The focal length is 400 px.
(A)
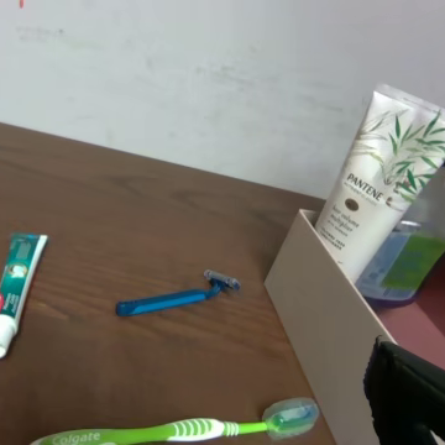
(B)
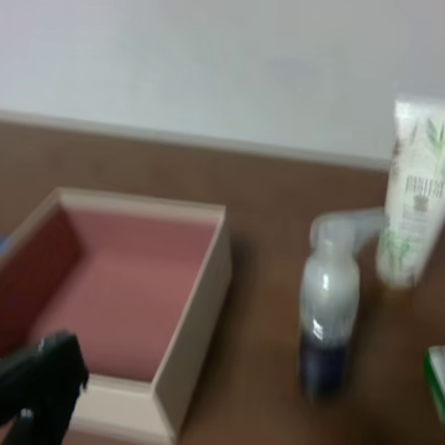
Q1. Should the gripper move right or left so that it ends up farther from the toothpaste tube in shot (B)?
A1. Left.

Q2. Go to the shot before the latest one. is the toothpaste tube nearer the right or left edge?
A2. Left.

